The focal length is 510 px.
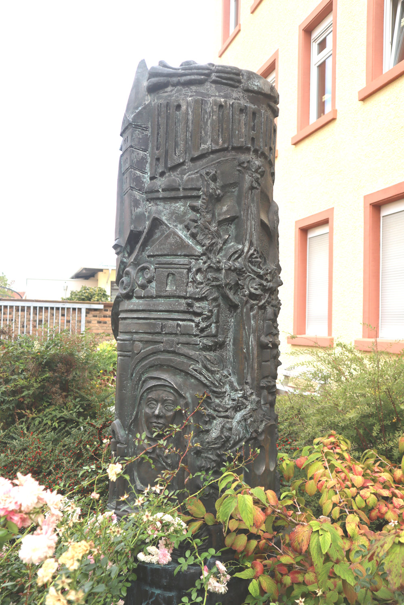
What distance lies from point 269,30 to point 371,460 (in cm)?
850

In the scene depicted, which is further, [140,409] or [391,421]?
[391,421]

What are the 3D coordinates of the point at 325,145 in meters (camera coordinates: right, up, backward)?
(1.72, 2.19, -7.11)

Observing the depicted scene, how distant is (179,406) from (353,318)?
4192 millimetres

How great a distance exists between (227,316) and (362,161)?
4.27 metres

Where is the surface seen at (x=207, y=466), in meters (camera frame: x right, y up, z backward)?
(0.03, -0.84, -2.60)

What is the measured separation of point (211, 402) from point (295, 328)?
5298 mm

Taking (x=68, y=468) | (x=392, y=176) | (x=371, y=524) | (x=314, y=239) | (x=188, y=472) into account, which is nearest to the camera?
(x=188, y=472)

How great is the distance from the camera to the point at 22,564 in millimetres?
1826

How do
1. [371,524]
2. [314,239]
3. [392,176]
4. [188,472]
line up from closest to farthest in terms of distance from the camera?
[188,472]
[371,524]
[392,176]
[314,239]

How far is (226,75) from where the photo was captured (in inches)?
112

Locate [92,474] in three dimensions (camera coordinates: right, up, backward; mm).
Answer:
(-872, -1373, -4047)

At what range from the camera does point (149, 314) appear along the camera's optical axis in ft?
9.06

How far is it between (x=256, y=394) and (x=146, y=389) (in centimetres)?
61

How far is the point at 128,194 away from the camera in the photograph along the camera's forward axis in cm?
292

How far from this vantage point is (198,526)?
2.29 meters

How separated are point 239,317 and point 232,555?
1.20 m

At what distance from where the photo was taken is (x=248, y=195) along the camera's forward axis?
287 centimetres

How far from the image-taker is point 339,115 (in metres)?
6.73

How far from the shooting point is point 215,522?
8.16 ft

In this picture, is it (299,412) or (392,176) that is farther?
(392,176)

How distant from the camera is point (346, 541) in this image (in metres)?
2.00

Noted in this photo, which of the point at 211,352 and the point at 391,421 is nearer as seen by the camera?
the point at 211,352
